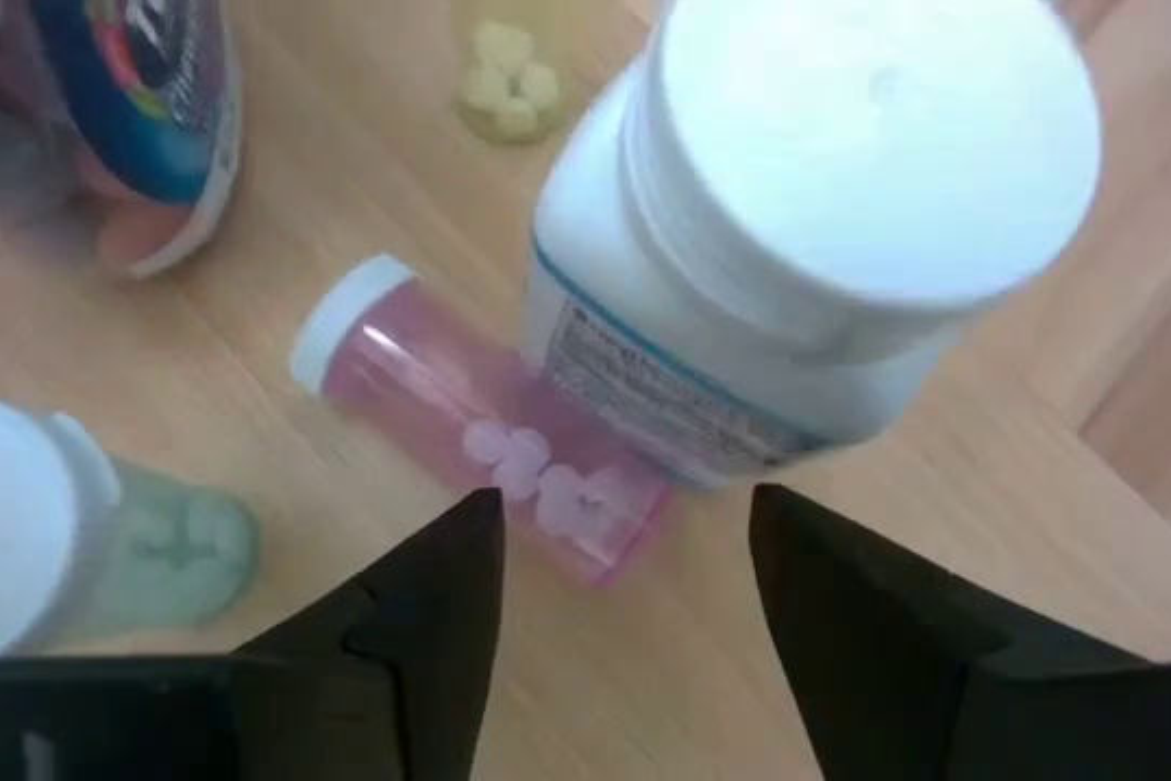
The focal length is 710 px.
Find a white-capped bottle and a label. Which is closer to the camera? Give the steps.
White-capped bottle: at (823, 179), depth ≈ 5.3 cm
Label: at (717, 440), depth ≈ 9.0 cm
Compare the depths: 5.3 < 9.0
Closer: white-capped bottle
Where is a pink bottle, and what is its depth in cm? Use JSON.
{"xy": [392, 357], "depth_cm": 11.3}
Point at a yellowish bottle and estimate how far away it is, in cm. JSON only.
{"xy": [495, 48], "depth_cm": 13.8}
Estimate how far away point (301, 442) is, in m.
0.13
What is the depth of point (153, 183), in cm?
10.5
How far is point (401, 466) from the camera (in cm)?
12.7
